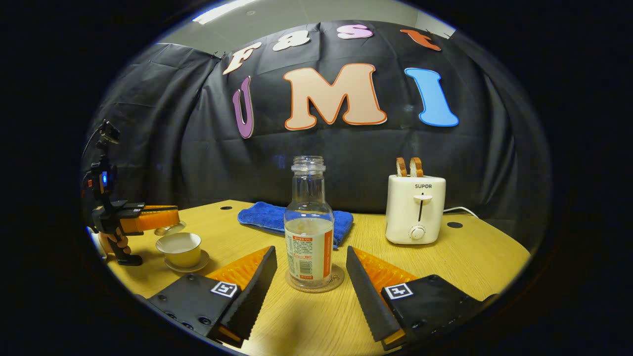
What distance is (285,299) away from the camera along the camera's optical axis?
14.8 centimetres

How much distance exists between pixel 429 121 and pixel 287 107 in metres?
0.534

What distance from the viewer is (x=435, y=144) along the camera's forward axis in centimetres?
39.9

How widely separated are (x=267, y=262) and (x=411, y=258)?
0.261 metres

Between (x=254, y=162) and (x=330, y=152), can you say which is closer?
(x=330, y=152)

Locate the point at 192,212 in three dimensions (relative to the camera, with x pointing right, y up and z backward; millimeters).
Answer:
(-541, -148, -510)

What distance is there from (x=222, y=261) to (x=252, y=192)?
504 millimetres

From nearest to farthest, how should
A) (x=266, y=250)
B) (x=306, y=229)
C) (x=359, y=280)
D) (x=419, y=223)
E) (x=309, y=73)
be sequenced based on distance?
1. (x=359, y=280)
2. (x=266, y=250)
3. (x=306, y=229)
4. (x=419, y=223)
5. (x=309, y=73)

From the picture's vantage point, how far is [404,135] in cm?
43.5

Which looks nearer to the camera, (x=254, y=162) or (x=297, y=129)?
(x=297, y=129)

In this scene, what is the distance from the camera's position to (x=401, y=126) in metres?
0.431

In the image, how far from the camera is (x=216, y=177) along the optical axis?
75.6 cm

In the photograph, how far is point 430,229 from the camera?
0.245m

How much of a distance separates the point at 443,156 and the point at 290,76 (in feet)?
2.297

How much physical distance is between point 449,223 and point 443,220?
33 millimetres

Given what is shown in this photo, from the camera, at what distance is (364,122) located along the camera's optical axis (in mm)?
470

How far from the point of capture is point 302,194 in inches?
6.73

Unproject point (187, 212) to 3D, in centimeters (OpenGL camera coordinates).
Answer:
(-56.5, -14.9, -50.2)

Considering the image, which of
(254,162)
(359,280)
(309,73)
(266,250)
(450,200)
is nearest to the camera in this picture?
(359,280)

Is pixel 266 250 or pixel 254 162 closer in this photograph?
pixel 266 250

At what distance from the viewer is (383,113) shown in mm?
442

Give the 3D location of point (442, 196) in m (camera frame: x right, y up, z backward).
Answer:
(0.246, -0.031, -0.237)

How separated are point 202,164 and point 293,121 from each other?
0.664 meters
